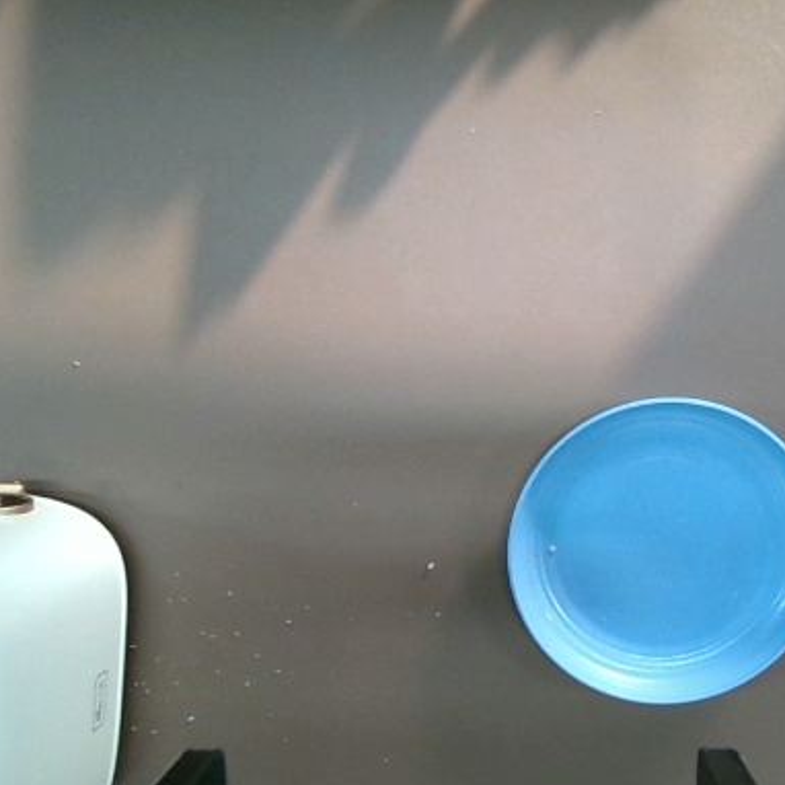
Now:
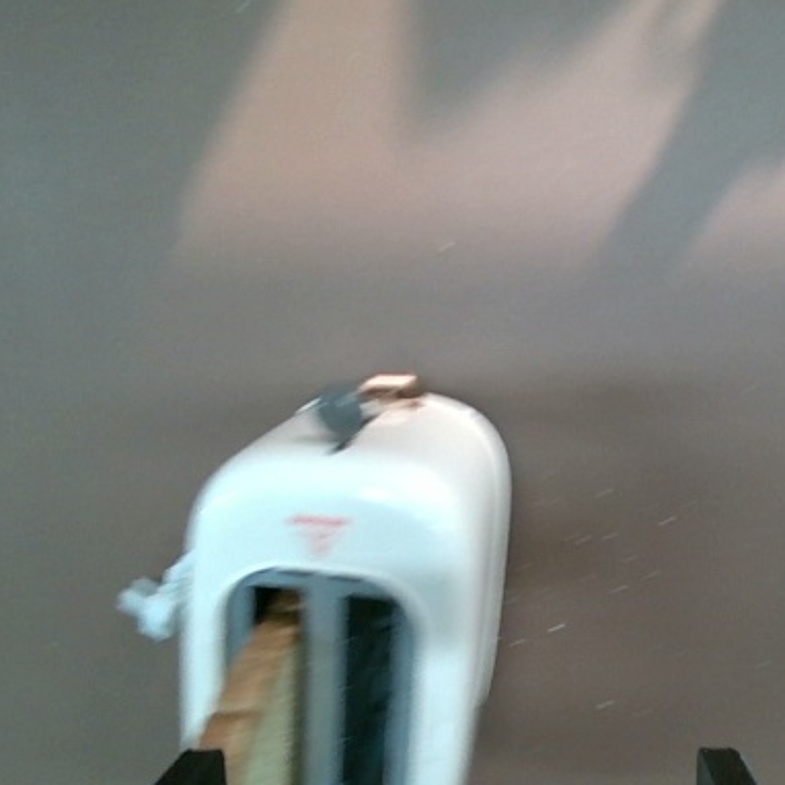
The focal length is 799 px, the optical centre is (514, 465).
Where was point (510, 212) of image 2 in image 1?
[134, 336]
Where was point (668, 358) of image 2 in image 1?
[283, 473]
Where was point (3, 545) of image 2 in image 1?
out of view
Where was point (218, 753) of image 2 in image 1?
on the gripper
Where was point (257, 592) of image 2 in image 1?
out of view
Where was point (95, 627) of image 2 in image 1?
out of view
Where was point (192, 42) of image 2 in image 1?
out of view
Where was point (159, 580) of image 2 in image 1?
out of view
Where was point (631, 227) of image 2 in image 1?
[244, 354]
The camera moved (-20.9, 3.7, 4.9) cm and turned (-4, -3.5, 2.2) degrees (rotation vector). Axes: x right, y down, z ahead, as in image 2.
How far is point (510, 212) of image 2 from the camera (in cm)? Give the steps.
Match in image 1: (134, 336)
Lens distortion: small
Corrected for the turn = (134, 336) rotated by (4, 3.5, -2.2) degrees = (182, 296)
Parallax in x = 182 - 510 = -328 px
Pixels from centre = 182 - 514 = -332 px
Depth = (focal length * move right - pixels from centre * move ahead) / parallax = (799 * (-20.9) - (-332) * 4.9) / (-328) = (-16699.1 - (-1626.8)) / (-328) = -15072.3 / (-328) = 46.0 cm
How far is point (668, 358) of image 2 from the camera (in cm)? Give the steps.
Match in image 1: (283, 473)
Lens distortion: small
Corrected for the turn = (283, 473) rotated by (4, 3.5, -2.2) degrees = (334, 425)
Parallax in x = 334 - 668 = -334 px
Pixels from centre = 334 - 514 = -180 px
Depth = (focal length * move right - pixels from centre * move ahead) / parallax = (799 * (-20.9) - (-180) * 4.9) / (-334) = (-16699.1 - (-882)) / (-334) = -15817.1 / (-334) = 47.4 cm
